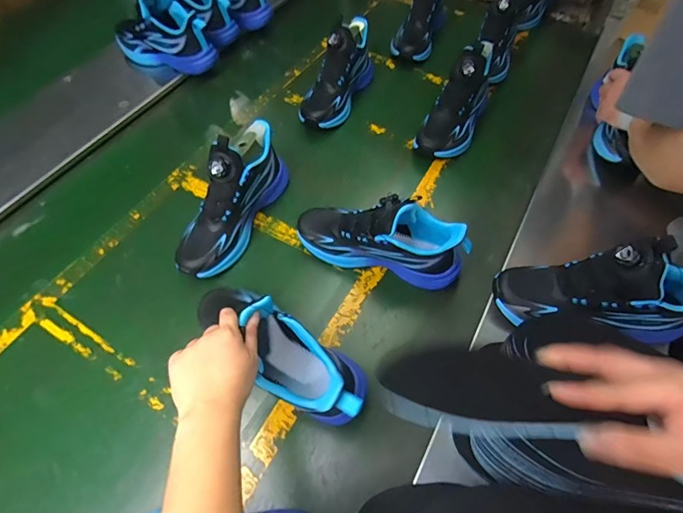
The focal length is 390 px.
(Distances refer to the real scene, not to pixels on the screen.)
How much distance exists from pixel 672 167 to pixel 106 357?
78.4cm

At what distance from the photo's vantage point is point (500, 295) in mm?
524

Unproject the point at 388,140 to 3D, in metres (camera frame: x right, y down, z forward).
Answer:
(0.097, -0.240, 0.795)

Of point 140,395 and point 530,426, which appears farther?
point 140,395

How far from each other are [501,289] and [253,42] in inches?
34.91

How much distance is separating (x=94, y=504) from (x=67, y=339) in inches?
9.16

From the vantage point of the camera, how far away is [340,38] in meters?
0.763

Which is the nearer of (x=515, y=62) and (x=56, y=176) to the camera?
(x=56, y=176)

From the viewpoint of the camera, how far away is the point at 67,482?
503 mm

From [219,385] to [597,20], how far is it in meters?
1.460

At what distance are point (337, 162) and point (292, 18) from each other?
0.554 meters

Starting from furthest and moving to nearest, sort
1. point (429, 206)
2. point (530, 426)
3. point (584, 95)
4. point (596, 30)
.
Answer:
point (596, 30) → point (584, 95) → point (429, 206) → point (530, 426)

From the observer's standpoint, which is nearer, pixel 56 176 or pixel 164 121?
pixel 56 176

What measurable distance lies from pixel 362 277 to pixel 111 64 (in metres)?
0.819

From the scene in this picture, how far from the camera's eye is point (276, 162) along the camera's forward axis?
69.6 cm

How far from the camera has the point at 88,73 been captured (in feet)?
3.065

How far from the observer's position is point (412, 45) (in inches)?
36.43

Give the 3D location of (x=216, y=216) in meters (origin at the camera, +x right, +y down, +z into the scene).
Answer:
(-0.192, -0.063, 0.618)

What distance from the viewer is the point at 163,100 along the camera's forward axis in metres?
0.885

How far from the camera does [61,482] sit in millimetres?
505

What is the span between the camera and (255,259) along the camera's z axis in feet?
2.183

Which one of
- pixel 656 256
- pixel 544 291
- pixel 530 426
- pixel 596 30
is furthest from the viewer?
pixel 596 30

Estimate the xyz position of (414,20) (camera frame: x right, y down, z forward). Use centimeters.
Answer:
(18.0, -58.0, 93.0)
